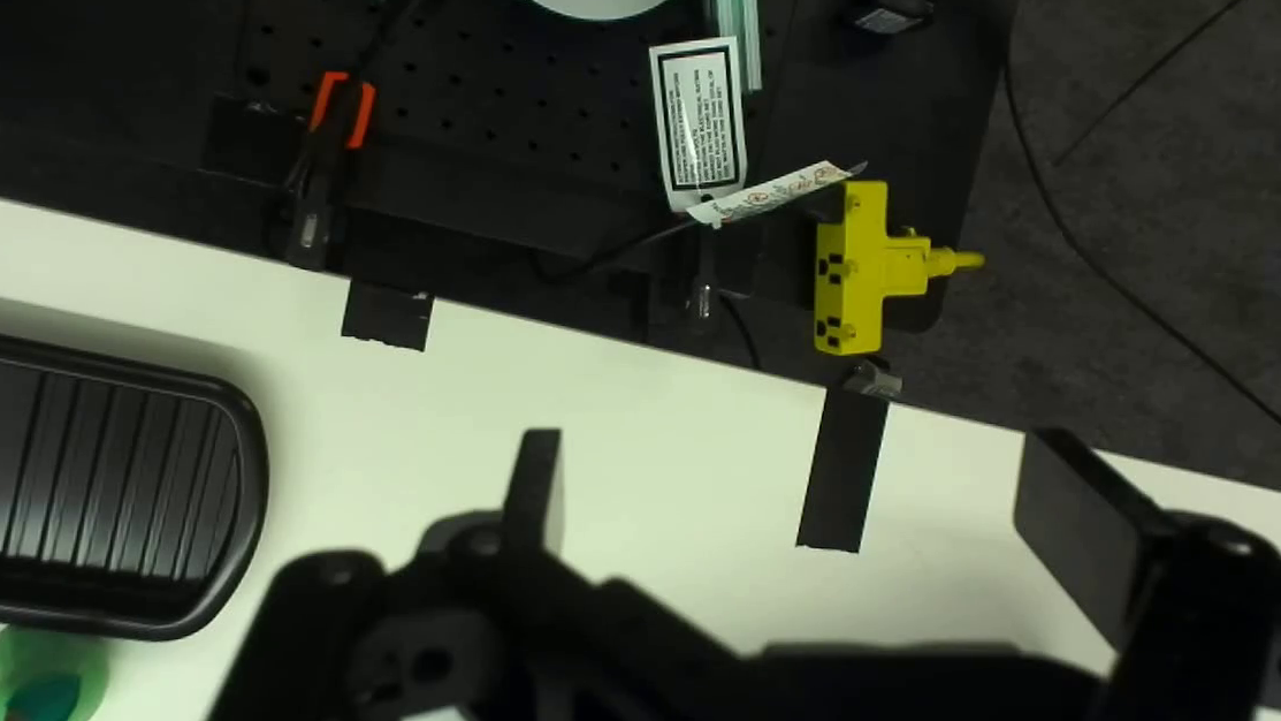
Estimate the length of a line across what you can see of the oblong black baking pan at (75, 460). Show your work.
Real span ≈ 15.4 cm
Opposite edges: (48, 626), (82, 352)
Span in pixels = √((82 − 48)² + (626 − 352)²) = 276 px
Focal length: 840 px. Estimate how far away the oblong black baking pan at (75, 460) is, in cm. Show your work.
Distance = focal length × real span / span in pixels = 840 × 15.4 / 276 = 46.9 cm
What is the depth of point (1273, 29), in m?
1.57
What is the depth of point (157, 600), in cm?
49.2
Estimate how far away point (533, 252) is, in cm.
53.5
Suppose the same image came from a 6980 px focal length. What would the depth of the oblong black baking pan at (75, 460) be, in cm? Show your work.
Distance = focal length × real span / span in pixels = 6980 × 15.4 / 276 = 389.5 cm
